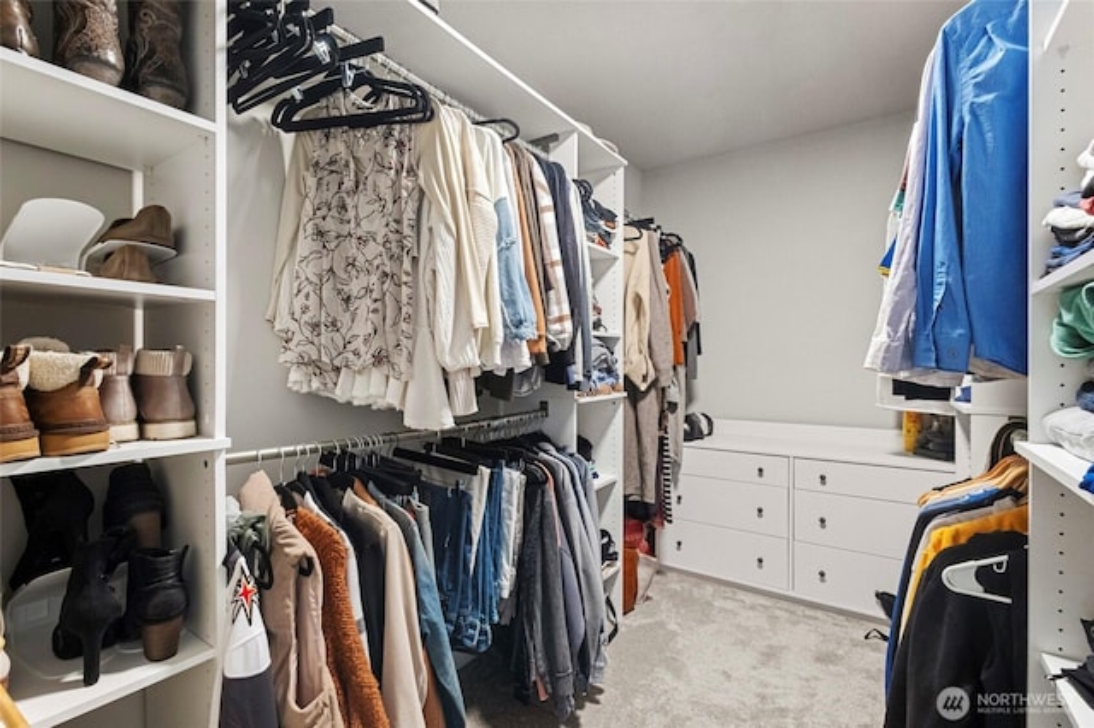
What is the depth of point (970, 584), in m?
0.871
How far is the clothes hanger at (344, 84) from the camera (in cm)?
118.8
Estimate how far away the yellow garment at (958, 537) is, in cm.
99.8
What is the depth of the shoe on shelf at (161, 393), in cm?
85.6
